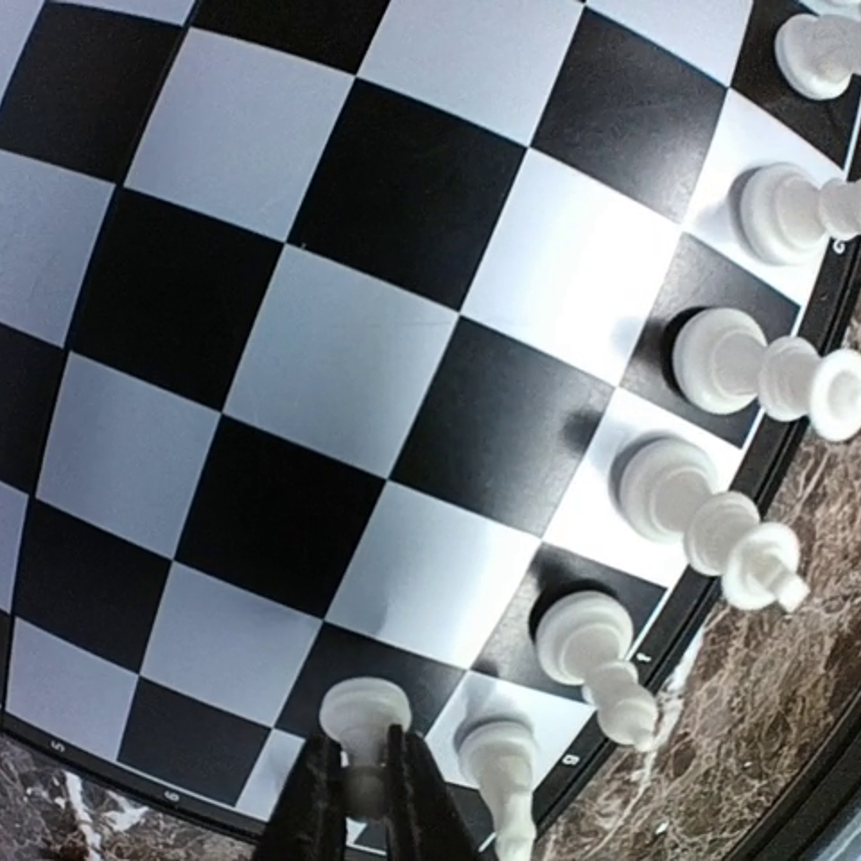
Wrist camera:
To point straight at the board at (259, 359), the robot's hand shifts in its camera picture up.
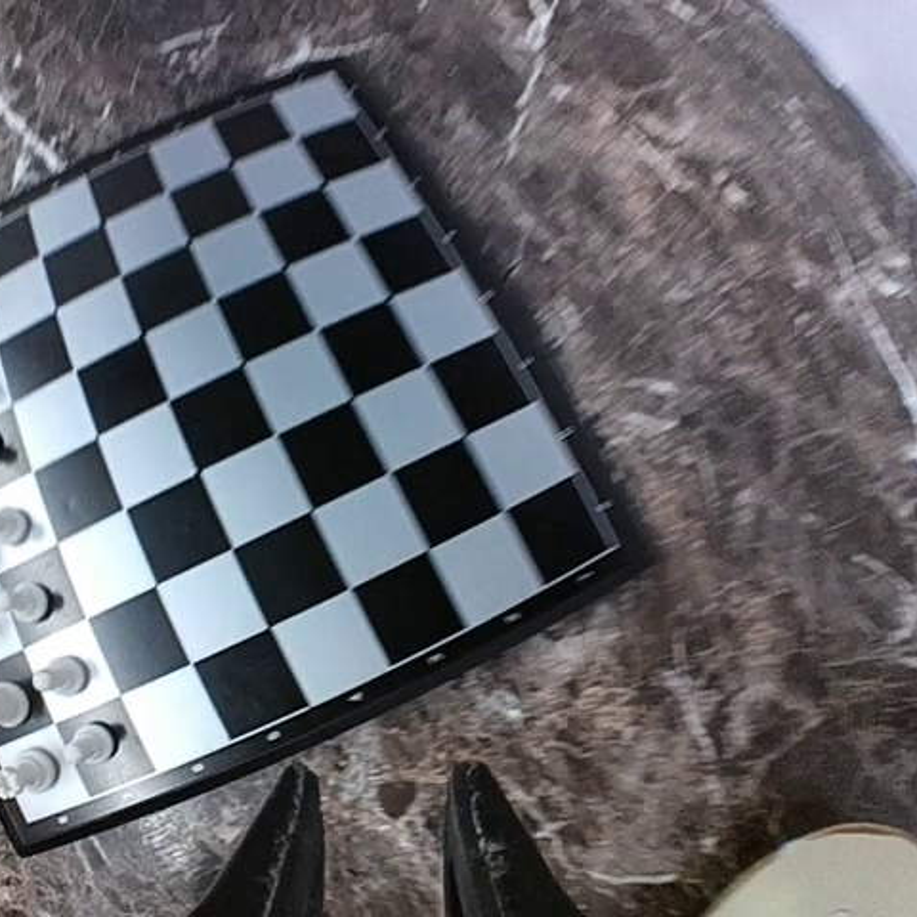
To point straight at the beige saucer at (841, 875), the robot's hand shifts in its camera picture down.
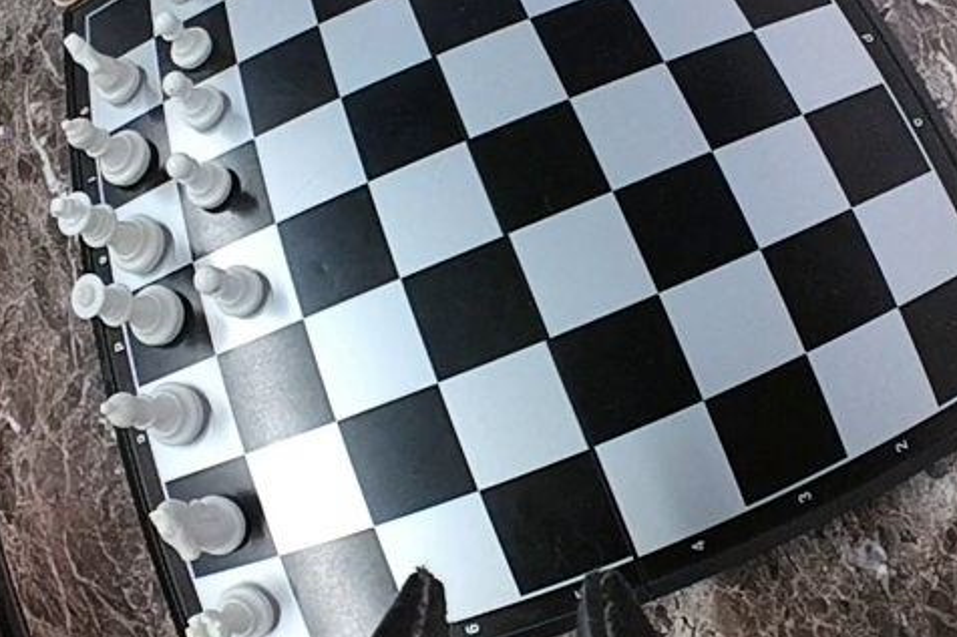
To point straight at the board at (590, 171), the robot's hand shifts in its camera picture up.
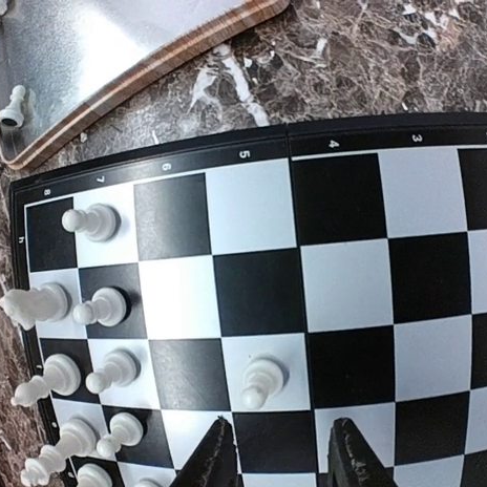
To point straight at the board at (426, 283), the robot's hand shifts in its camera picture up.
